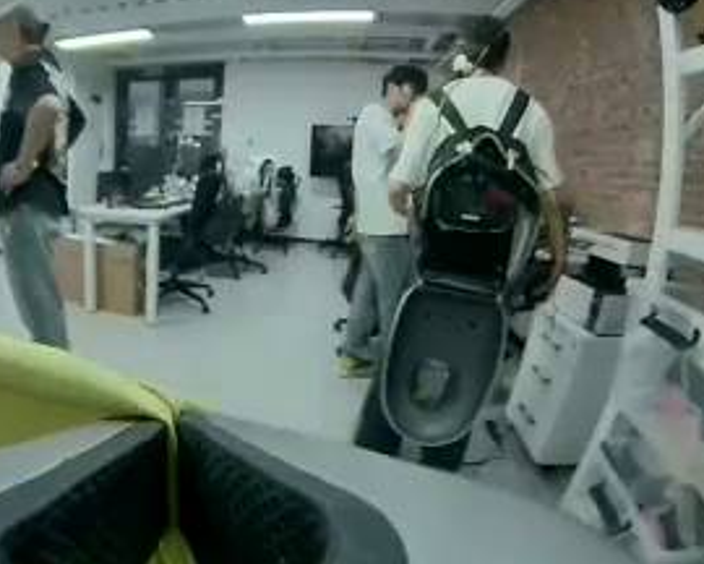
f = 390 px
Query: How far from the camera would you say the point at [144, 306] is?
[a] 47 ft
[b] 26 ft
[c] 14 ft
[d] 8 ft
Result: d
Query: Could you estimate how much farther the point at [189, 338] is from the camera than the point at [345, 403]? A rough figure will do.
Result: 1 ft
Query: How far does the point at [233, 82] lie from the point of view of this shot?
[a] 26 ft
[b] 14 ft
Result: b
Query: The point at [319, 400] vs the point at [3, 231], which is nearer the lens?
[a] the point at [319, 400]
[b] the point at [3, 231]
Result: b
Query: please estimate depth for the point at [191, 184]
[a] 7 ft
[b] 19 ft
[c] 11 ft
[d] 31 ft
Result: c
